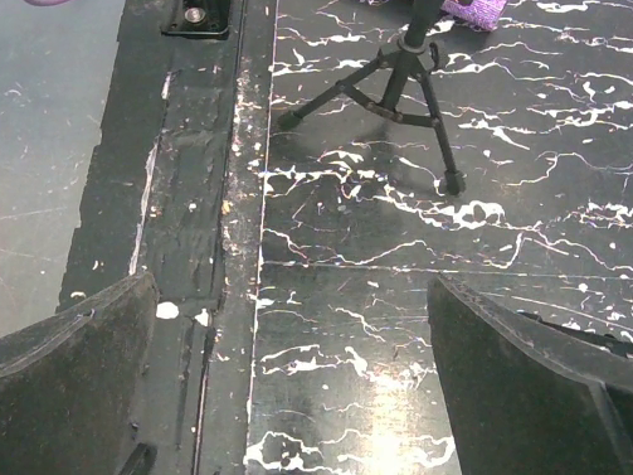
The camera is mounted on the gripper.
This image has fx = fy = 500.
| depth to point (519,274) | 40.1cm |
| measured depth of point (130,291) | 12.8cm |
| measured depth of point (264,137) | 44.7cm |
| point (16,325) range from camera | 36.6cm |
